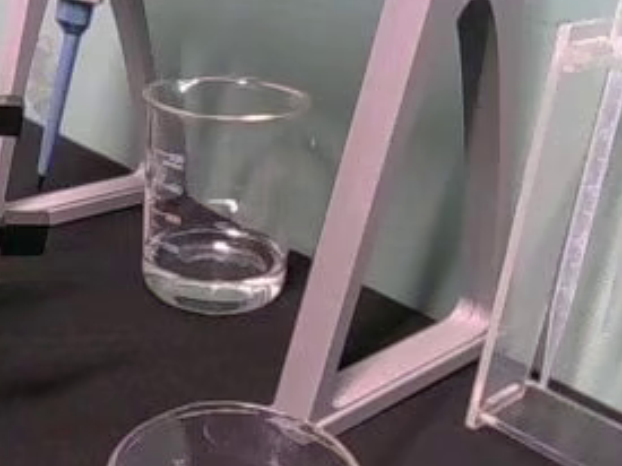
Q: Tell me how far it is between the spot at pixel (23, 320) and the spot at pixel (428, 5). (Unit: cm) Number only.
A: 26.6
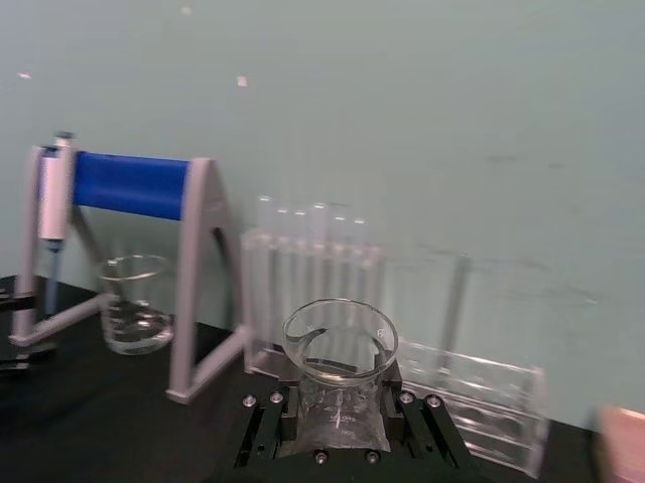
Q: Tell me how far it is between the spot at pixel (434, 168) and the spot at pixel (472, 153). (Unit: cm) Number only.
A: 4.0
